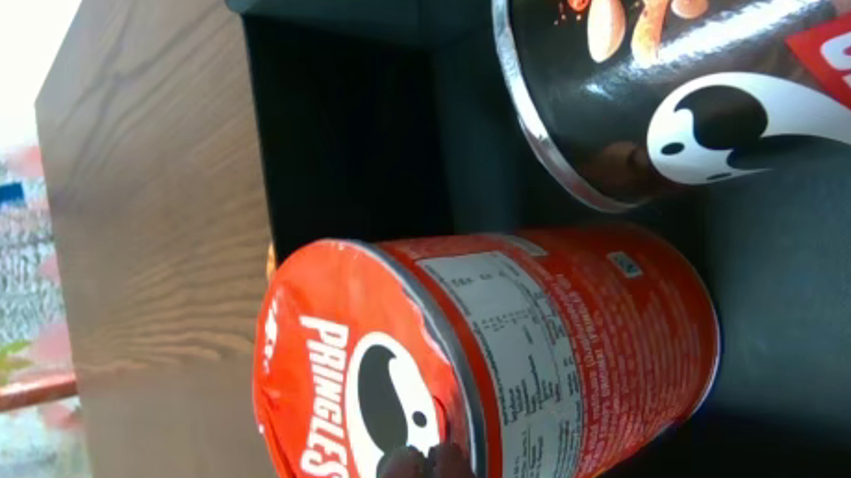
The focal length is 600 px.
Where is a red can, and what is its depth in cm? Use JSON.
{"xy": [521, 345], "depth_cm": 10.8}
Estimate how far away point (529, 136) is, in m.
0.12
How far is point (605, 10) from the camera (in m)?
0.10
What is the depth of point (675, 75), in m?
0.10
